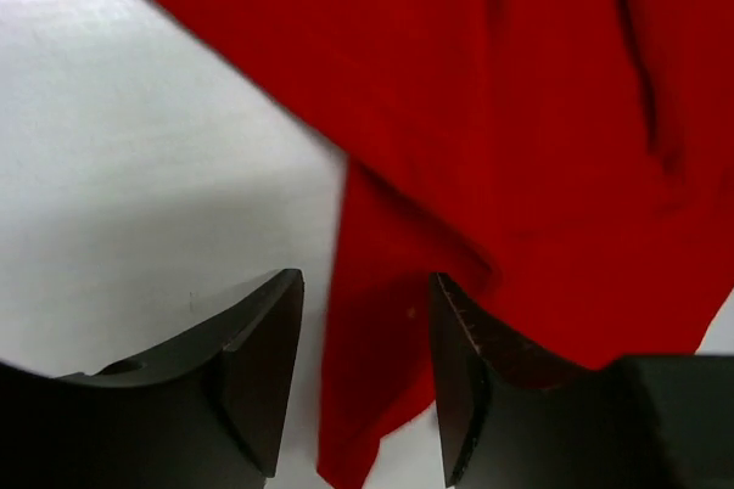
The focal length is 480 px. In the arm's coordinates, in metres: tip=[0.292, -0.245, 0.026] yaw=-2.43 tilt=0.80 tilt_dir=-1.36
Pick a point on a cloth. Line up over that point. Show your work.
Cloth: at (550, 105)
Spot straight below the gripper: (349, 272)
Error right in the image ≈ 0.076 m
Error up in the image ≈ 0.055 m
Image right, in the arm's axes = (cos(yaw), sin(yaw)) = (cos(-2.43), sin(-2.43)) = (-0.757, -0.653)
Image up, in the arm's axes = (-sin(yaw), cos(yaw)) = (0.653, -0.757)
Move = error right × image right + error up × image up = 0.076 × (-0.757, -0.653) + 0.055 × (0.653, -0.757) = (-0.022, -0.091) m
Goal = tip + move = (0.292, -0.245) + (-0.022, -0.091) = (0.270, -0.336) m
Distance to move = √((-0.022)² + (-0.091)²) = 0.094 m
Lined up before moving (within 0.02 m)? 0.094 ≥ 0.02, so no
